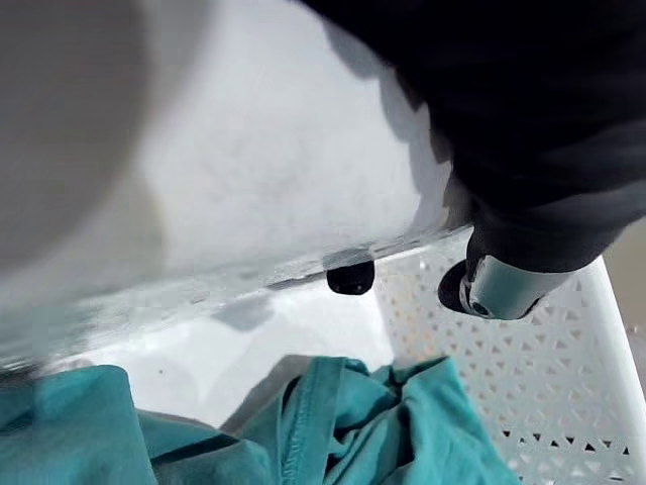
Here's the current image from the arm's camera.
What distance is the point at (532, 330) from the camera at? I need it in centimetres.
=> 17.6 centimetres.
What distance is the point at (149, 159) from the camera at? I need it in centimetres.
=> 3.0 centimetres.
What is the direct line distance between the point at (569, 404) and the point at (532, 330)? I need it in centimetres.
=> 4.1 centimetres.
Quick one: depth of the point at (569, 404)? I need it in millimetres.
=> 164 millimetres.
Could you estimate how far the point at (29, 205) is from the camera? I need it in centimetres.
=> 3.1 centimetres.
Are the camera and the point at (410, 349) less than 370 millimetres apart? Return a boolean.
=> True
